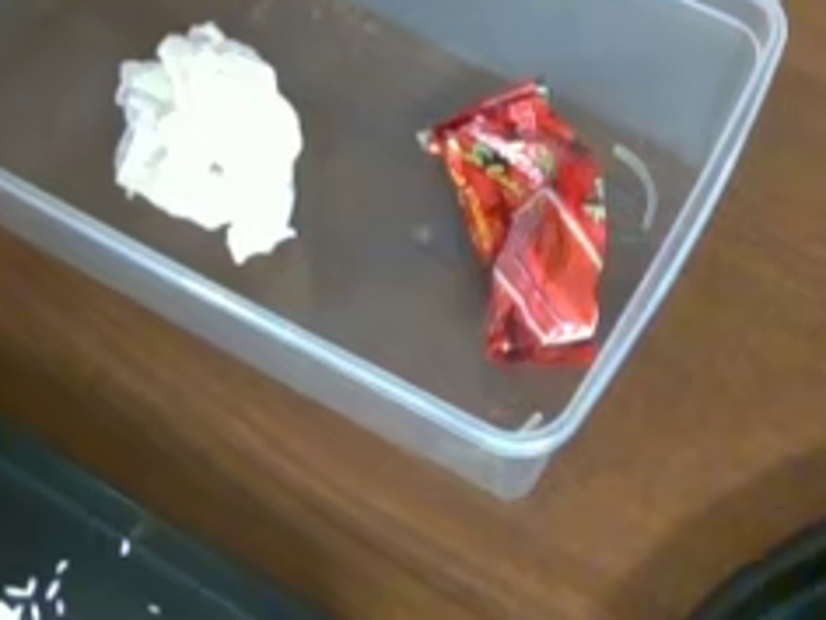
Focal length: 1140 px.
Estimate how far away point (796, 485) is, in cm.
41.0
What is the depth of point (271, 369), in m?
0.41
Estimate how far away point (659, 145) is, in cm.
46.0
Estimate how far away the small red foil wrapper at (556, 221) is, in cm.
43.7
